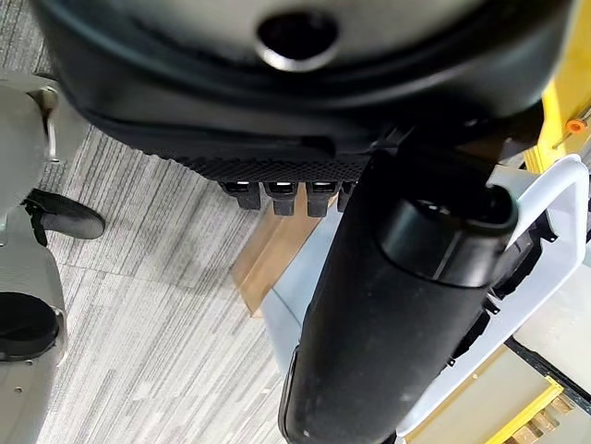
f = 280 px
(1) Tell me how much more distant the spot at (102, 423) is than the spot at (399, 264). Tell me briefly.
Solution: That's about 745 millimetres.
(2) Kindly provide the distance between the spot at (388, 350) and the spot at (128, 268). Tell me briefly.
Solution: Somewhere around 675 millimetres.
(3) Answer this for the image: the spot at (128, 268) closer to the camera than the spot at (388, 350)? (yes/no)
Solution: No
